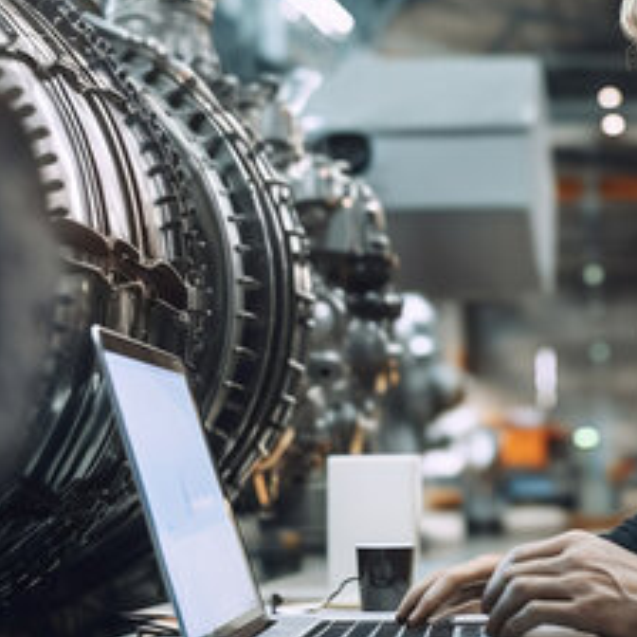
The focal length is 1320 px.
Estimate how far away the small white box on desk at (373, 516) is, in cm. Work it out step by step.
Edge pixels: (332, 456), (332, 589)
Physical size ≈ 17.5 cm
Size in the image = 589 − 456 = 133 px
Distance from the camera = focal length × physical size ÷ size in the image = 1320 × 17.5 ÷ 133 = 173.7 cm
